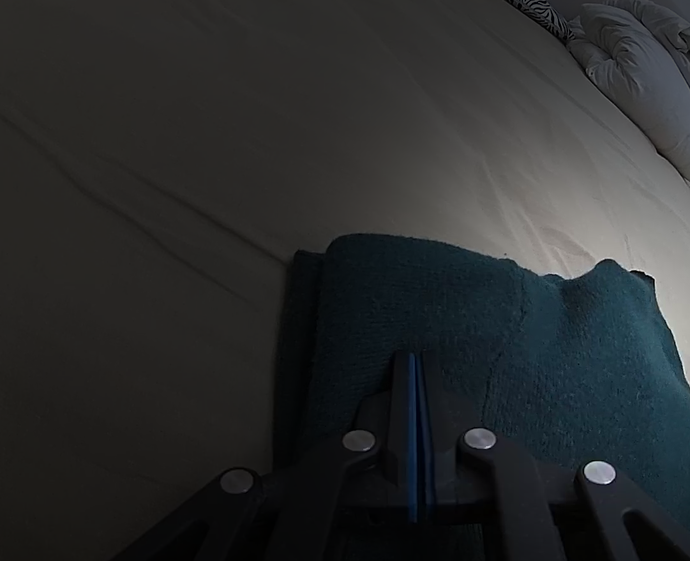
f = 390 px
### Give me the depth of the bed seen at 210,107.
0.171 m

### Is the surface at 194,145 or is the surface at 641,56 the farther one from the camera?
the surface at 641,56

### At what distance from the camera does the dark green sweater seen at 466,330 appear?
0.128 m

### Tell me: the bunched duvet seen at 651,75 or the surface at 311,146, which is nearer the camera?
the surface at 311,146

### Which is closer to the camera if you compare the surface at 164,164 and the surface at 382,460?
the surface at 382,460

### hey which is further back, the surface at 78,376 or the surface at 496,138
the surface at 496,138

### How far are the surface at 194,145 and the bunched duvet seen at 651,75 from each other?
1.198 m

